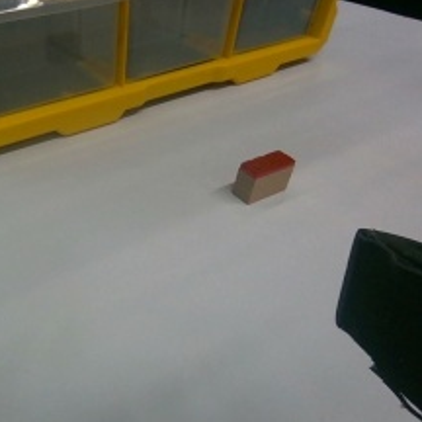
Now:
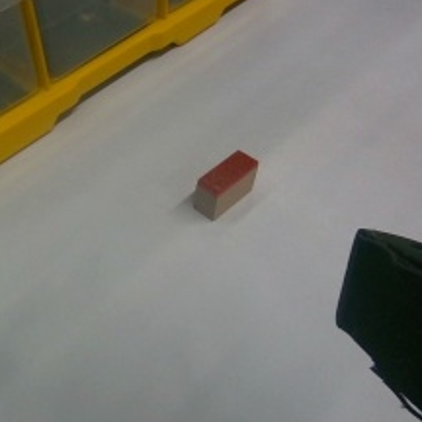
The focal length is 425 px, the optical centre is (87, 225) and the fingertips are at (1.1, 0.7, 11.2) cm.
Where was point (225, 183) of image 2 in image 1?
[264, 170]
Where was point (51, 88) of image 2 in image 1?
[125, 86]
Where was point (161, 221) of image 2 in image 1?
[201, 197]
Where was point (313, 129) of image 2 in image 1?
[346, 158]
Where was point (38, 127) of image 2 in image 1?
[106, 115]
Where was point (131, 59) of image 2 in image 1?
[195, 83]
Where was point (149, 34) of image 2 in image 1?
[213, 66]
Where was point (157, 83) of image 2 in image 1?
[213, 106]
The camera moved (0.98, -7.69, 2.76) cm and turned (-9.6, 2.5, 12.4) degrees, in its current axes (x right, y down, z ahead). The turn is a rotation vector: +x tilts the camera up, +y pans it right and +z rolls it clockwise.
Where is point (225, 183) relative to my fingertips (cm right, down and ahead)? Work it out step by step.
Same point in image 1: (264, 170)
Lens distortion: small
With the camera's turn undone = (264, 170) rotated by (9.6, -2.5, -12.4) degrees = (226, 61)
Disparity in y = 61 - 183 = -122 px
Pixels from centre = 61 - 225 = -164 px
Depth = (focal length * move down - pixels from centre * move ahead) / disparity = (425 * (-7.69) - (-164) * 2.76) / (-122) = (-3268.25 - (-452.64)) / (-122) = -2815.61 / (-122) = 23.1 cm
Right of the camera = (x - centre x) * depth / focal length = (225 - 87) * 23.1 / 425 = 7.5 cm
Down from the camera = (y - centre y) * depth / focal length = (183 - 225) * 23.1 / 425 = -2.3 cm
From the fingertips = (right, down, depth) - fingertips = (7.5, -2.3, 23.1) - (1.1, 0.7, 11.2) = (6.4, -3.0, 11.9) cm
Between the fingers? no
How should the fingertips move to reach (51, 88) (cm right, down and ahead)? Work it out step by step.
Same point in image 1: (125, 86)
Lens distortion: small
With the camera's turn undone = (125, 86) rotated by (9.6, -2.5, -12.4) degrees = (68, -1)
Disparity in y = -1 - 88 = -89 px
Pixels from centre = -1 - 225 = -226 px
Depth = (focal length * move down - pixels from centre * move ahead) / disparity = (425 * (-7.69) - (-226) * 2.76) / (-89) = (-3268.25 - (-623.76)) / (-89) = -2644.49 / (-89) = 29.7 cm
Right of the camera = (x - centre x) * depth / focal length = (51 - 87) * 29.7 / 425 = -2.5 cm
Down from the camera = (y - centre y) * depth / focal length = (88 - 225) * 29.7 / 425 = -9.6 cm
From the fingertips = (right, down, depth) - fingertips = (-2.5, -9.6, 29.7) - (1.1, 0.7, 11.2) = (-3.6, -10.3, 18.5) cm
Between the fingers? no
